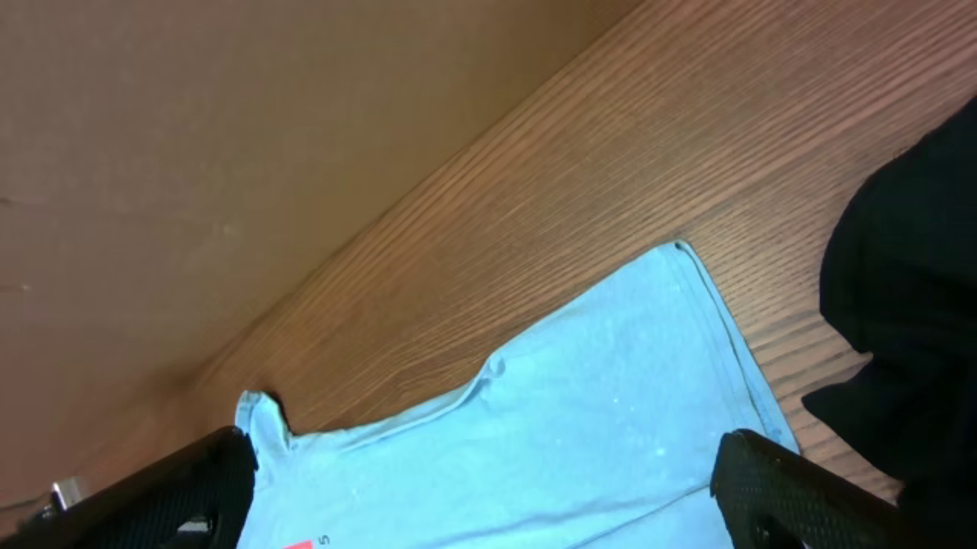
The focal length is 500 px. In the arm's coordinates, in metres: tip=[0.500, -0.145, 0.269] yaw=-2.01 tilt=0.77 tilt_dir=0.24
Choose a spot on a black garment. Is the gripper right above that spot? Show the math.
Black garment: at (901, 256)
Spot straight below the gripper: (702, 377)
Gap right in the picture ~ 0.107 m
Gap up in the picture ~ 0.068 m
Picture right, in the arm's axes = (cos(yaw), sin(yaw)) = (cos(-2.01), sin(-2.01)) = (-0.425, -0.905)
Picture up, in the arm's axes = (-sin(yaw), cos(yaw)) = (0.905, -0.425)
Move = gap right * picture right + gap up * picture up = 0.107 * (-0.425, -0.905) + 0.068 * (0.905, -0.425) = (0.016, -0.126) m
New position = tip + move = (0.500, -0.145) + (0.016, -0.126) = (0.516, -0.271) m
Distance to move = sqrt(0.016**2 + (-0.126)**2) = 0.127 m
Lined up (within 0.02 m)? 0.127 >= 0.02, so no
